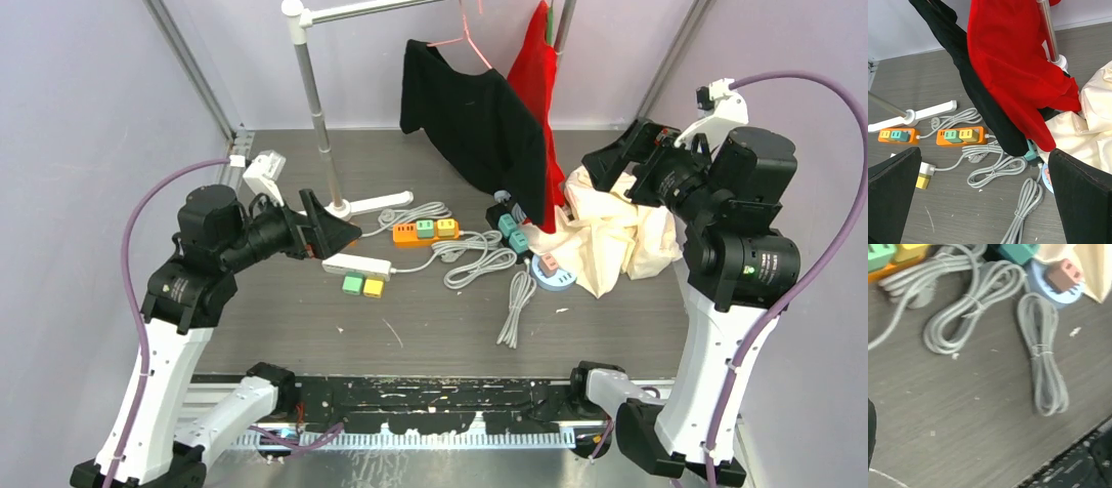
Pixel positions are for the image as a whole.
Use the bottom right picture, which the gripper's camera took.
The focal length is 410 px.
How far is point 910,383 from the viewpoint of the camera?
0.499 m

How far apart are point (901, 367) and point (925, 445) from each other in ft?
0.324

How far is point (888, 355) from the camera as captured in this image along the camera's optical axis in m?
0.493

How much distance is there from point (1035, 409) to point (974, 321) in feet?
0.522

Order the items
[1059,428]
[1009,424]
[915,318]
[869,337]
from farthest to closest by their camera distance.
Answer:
[1059,428], [1009,424], [915,318], [869,337]

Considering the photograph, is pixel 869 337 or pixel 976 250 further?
pixel 976 250

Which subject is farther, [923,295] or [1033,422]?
[1033,422]

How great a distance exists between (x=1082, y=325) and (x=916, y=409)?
33.3 cm

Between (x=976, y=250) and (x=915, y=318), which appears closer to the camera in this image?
(x=915, y=318)

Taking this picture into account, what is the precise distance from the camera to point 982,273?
56.6 centimetres

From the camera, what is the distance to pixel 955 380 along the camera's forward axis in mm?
534

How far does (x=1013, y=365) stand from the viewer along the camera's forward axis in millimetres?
589

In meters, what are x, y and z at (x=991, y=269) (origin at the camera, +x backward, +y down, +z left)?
(-0.566, -0.136, -0.003)

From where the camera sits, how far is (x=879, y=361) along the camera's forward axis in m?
0.486

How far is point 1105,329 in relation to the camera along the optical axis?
71.7 cm

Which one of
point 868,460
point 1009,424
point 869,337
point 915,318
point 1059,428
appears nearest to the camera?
point 868,460

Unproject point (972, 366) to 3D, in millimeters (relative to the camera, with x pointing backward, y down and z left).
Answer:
(-552, 0, 24)

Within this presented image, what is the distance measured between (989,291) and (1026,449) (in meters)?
0.228

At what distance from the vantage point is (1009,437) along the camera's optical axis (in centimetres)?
55.9

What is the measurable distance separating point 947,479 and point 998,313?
0.805 ft

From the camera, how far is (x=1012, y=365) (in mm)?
589

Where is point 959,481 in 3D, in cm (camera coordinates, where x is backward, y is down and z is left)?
(-50.6, 14.1, 3.7)

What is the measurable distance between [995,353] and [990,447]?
0.130 meters
